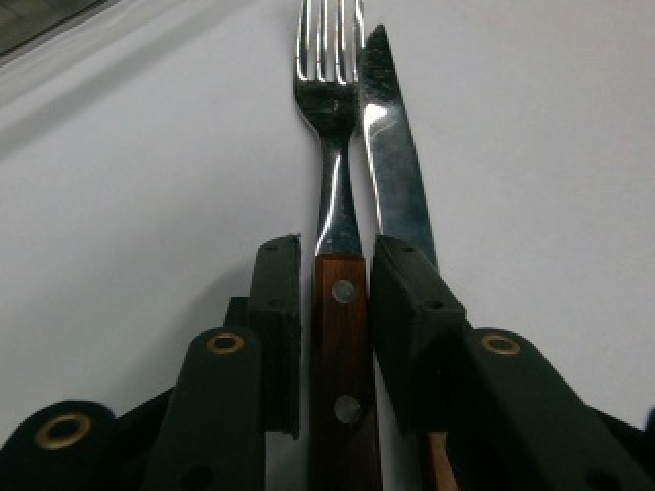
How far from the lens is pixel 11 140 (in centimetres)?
12.4

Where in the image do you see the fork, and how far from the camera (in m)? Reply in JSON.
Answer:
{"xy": [328, 93], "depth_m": 0.143}

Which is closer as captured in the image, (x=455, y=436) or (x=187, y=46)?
(x=455, y=436)

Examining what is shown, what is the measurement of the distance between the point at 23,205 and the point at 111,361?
0.052m

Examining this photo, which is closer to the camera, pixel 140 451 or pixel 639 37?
pixel 140 451

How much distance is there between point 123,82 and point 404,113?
0.090 m

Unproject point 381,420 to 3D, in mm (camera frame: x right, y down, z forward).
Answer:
(11, 35, 90)

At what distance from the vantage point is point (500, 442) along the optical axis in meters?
0.055

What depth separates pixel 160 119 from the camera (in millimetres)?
134

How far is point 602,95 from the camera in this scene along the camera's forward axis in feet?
0.524

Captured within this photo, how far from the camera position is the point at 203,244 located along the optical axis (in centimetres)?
11.8

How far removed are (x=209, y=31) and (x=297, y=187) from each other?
0.069 m

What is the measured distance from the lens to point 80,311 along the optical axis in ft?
0.350

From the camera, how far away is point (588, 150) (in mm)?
148

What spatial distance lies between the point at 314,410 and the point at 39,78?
0.133 m

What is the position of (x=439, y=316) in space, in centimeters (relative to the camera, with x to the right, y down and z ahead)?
(1.7, 1.1, 7.2)

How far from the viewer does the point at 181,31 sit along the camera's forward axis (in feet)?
0.492

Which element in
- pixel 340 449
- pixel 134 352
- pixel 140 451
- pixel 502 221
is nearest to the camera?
pixel 140 451

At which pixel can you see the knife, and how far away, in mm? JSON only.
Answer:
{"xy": [389, 144], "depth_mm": 136}
